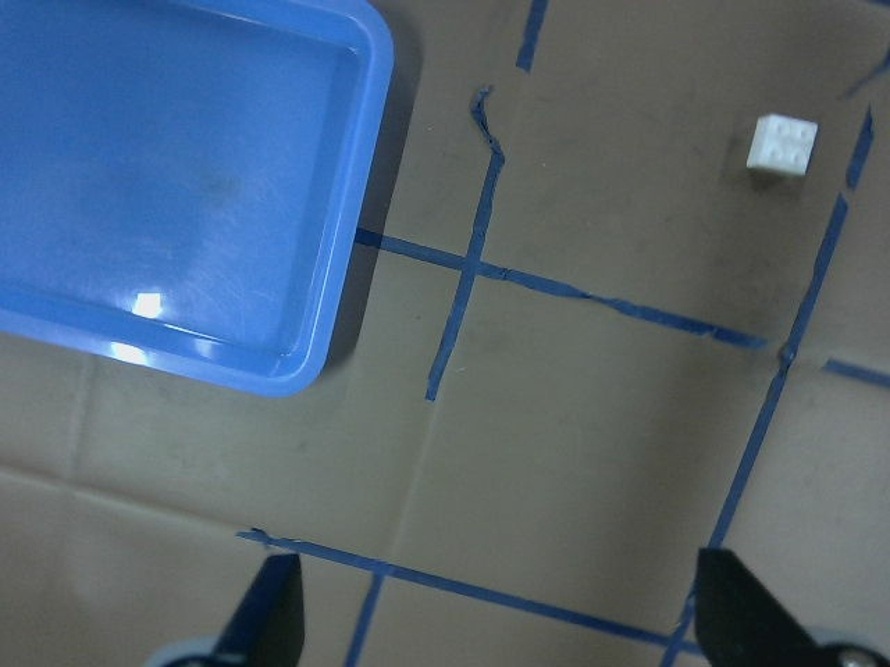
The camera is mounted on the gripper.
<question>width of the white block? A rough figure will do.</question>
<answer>4 cm</answer>
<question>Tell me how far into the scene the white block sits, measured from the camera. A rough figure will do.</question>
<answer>42 cm</answer>
